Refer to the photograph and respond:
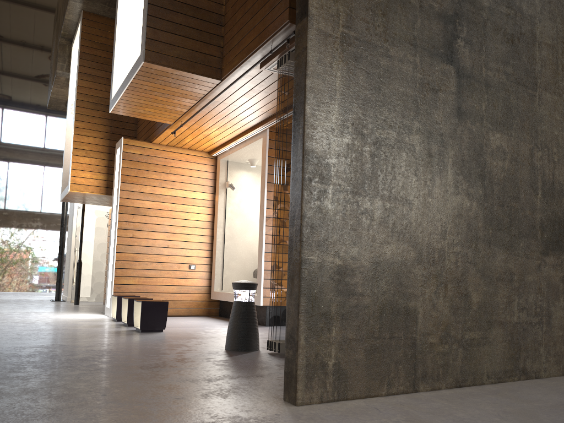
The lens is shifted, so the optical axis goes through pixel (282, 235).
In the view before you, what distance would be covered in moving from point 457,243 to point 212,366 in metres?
2.12

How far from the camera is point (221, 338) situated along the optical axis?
5.79 meters

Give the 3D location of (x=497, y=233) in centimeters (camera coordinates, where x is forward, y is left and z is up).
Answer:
(373, -164, 2)

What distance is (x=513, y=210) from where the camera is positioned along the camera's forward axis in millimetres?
3840

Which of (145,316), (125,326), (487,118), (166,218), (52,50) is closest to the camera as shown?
(487,118)

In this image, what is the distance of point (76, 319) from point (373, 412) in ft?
19.9

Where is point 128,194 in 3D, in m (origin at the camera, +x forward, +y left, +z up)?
(8.42, 2.65, 0.72)

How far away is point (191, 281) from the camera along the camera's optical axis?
8881 millimetres

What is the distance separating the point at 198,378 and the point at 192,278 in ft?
18.1

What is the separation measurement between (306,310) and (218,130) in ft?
18.1

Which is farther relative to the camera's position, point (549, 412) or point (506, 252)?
point (506, 252)

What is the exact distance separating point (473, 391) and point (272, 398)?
4.68 ft

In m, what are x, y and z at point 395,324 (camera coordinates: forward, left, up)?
(3.17, -0.74, -0.58)

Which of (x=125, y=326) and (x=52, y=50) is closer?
(x=125, y=326)

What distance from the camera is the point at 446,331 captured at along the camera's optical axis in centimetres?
340

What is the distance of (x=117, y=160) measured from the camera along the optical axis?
8.71 m

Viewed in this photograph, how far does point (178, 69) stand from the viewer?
559 cm

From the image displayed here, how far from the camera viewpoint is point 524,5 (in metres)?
4.08

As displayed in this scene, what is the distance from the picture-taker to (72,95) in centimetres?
1056

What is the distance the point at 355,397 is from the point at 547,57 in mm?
3358

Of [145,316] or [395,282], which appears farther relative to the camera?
[145,316]

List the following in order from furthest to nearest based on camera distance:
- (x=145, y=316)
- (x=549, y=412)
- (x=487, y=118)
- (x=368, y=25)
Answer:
(x=145, y=316)
(x=487, y=118)
(x=368, y=25)
(x=549, y=412)

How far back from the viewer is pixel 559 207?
13.6 ft
